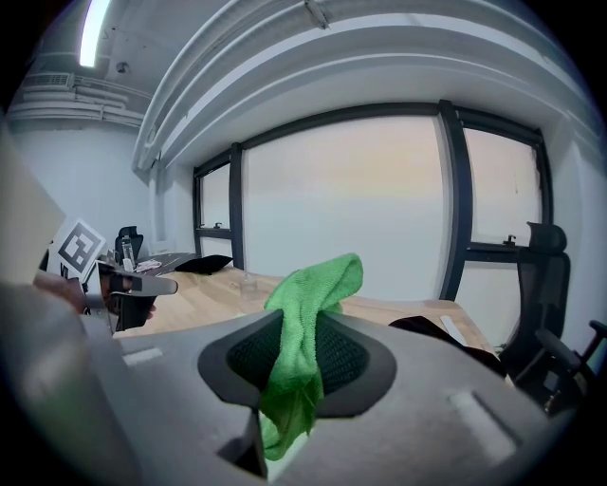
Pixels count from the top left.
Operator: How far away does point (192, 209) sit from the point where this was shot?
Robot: Close to 1.59 m.
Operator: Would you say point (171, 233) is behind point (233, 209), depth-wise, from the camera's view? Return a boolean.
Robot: true
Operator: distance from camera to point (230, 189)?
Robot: The camera is 1.21 m from point (230, 189).
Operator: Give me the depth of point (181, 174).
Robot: It's roughly 1.41 m from the lens.
